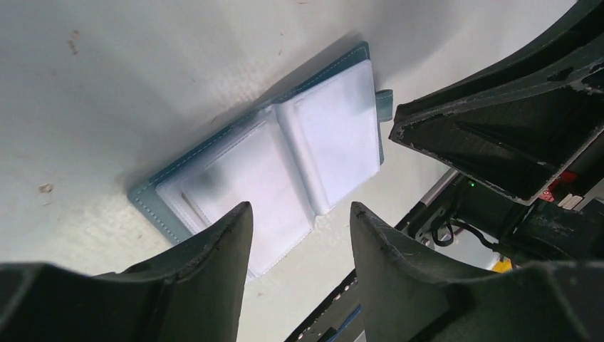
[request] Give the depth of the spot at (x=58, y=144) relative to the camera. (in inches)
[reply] Looks like 4.7in.
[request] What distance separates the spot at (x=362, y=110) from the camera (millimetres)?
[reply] Around 192mm.
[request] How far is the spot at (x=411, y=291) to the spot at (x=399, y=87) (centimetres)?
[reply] It's about 19.8cm.
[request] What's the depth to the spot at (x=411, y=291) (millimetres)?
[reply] About 62mm.
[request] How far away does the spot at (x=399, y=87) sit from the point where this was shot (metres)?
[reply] It's 0.232m away.
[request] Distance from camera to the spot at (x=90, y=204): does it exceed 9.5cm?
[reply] Yes.
